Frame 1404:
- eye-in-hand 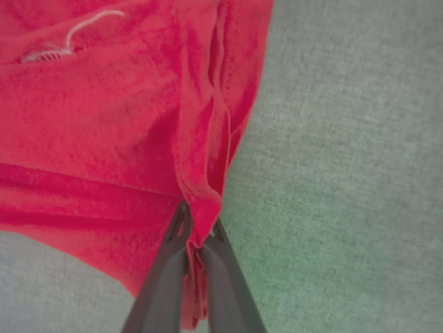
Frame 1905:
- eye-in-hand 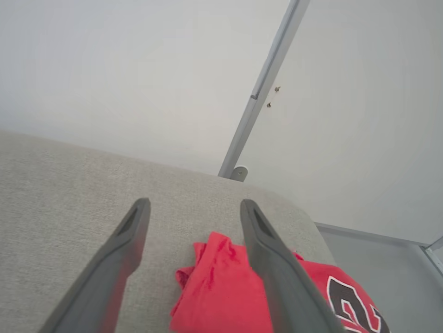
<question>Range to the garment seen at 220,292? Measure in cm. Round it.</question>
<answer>It's 20 centimetres away.</answer>
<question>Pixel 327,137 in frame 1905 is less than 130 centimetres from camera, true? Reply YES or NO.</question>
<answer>YES.</answer>
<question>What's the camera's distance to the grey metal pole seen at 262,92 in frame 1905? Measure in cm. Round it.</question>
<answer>Its depth is about 52 centimetres.</answer>
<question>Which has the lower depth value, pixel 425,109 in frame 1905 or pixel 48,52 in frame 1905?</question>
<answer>Pixel 48,52 in frame 1905, it seems.</answer>
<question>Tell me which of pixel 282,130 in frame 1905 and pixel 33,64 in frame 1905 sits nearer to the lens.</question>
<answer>Pixel 33,64 in frame 1905.</answer>
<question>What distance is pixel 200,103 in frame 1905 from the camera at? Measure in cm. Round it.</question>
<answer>48 centimetres or so.</answer>
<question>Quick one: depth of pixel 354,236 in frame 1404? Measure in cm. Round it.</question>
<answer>Roughly 10 centimetres from the viewpoint.</answer>
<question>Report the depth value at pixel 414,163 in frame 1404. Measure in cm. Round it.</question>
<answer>Looks like 10 centimetres.</answer>
